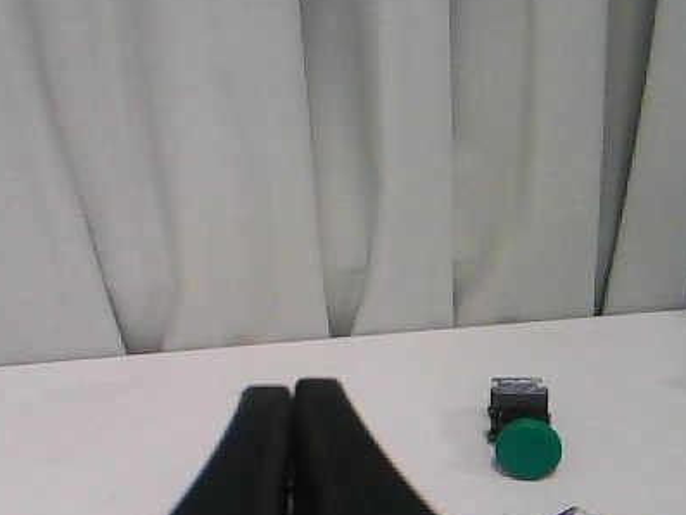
Q1. How much distance separates the camera from the spot at (168,161)? (in m) Round it.
A1. Around 0.64 m.

Q2. Please report the distance between the lens and the spot at (149,196). (in m) Round it.
A2. Roughly 0.65 m.

Q3. Compute the depth of the spot at (76,104) in camera coordinates. (in m) Round it.
A3. I'd estimate 0.62 m.

Q4. I want to know how far the spot at (265,45) is from the camera. (in m) Round it.
A4. Depth: 0.61 m.

